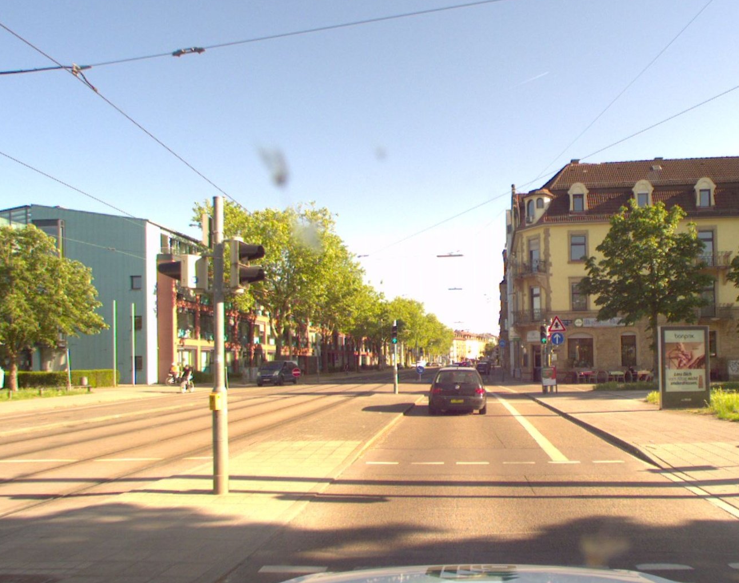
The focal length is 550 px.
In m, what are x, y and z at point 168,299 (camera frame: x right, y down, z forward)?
(-15.93, 0.91, 49.41)

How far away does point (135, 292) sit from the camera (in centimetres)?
4869

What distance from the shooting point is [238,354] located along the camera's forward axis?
60038mm

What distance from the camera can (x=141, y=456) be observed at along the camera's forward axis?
10198 mm

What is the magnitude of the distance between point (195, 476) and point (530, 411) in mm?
11244

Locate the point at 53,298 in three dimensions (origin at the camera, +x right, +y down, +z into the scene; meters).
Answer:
(-16.04, 0.62, 32.45)

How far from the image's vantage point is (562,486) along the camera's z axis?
21.0ft

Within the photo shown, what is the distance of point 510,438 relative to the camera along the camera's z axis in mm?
10685

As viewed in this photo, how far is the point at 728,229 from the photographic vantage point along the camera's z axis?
117ft

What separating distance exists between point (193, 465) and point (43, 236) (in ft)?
96.7

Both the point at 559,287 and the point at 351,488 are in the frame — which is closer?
the point at 351,488

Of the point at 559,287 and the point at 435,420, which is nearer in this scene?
the point at 435,420

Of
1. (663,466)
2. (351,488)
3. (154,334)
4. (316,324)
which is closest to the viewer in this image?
(351,488)

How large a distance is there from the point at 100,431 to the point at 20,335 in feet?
68.0

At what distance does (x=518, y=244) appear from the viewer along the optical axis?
4447 centimetres

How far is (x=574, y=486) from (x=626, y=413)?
892cm

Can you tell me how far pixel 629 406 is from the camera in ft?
52.0

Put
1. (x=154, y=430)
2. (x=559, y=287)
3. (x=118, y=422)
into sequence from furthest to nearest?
(x=559, y=287) > (x=118, y=422) > (x=154, y=430)

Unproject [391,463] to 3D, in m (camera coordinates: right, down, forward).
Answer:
(0.38, 2.62, 8.36)

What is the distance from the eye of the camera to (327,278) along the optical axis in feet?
173

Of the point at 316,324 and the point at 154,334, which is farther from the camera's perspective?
the point at 316,324

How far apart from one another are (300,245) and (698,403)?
133ft

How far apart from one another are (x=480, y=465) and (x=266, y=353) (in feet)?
200
